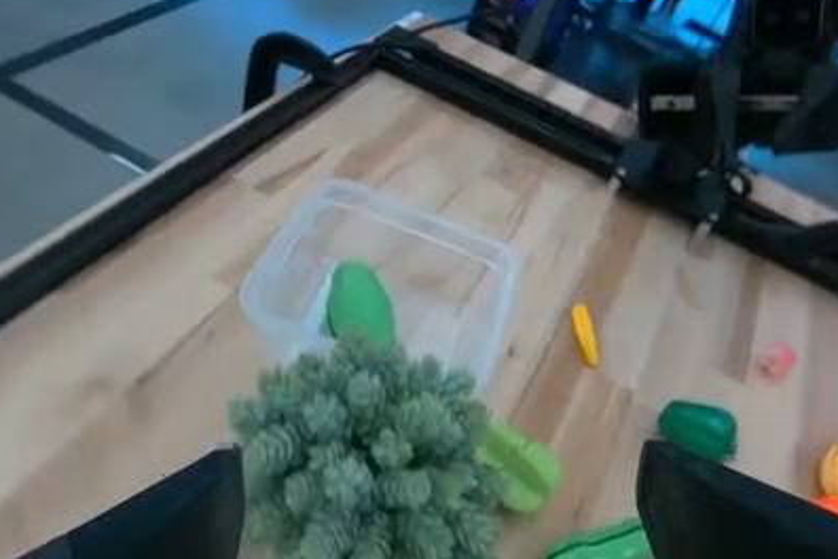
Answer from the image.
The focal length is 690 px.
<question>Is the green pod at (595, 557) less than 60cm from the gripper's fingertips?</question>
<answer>yep</answer>
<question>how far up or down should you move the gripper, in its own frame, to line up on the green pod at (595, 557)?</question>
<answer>down by 20.2cm</answer>
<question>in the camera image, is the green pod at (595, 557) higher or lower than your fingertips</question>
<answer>lower</answer>
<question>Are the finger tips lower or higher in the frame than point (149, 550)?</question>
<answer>higher</answer>
